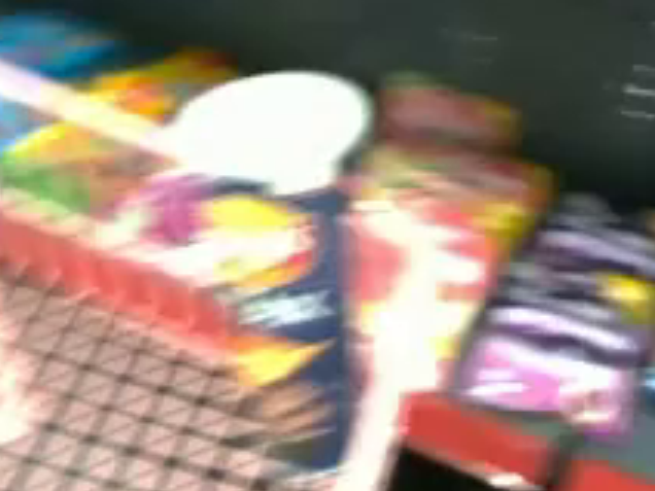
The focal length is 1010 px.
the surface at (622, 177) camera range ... 34.5 inches
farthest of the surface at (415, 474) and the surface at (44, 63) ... the surface at (415, 474)
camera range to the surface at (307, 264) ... 16.9 inches
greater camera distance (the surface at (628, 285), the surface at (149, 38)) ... the surface at (149, 38)
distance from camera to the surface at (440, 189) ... 31.9 inches
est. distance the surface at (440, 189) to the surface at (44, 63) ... 15.0 inches
